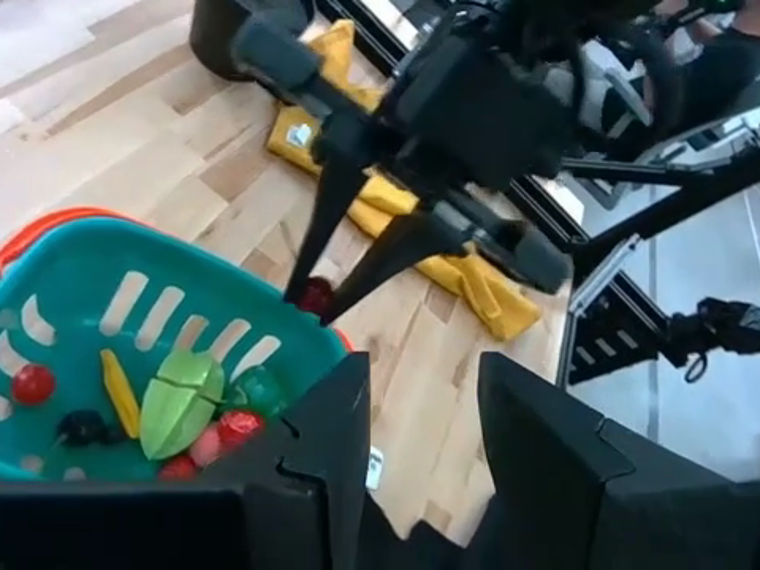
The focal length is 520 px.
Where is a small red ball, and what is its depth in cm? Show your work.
Position in the image: (32, 385)
Opposite edges: (33, 364), (33, 404)
Size in pixels = 404 - 364 = 40 px
True size ≈ 2.5 cm
Distance = focal length * true size / size in pixels = 520 * 2.5 / 40 = 32.5 cm
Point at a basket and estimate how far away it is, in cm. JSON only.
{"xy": [92, 285], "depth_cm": 35.0}
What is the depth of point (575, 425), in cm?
7.3
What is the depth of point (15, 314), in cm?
30.3
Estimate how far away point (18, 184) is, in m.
0.382
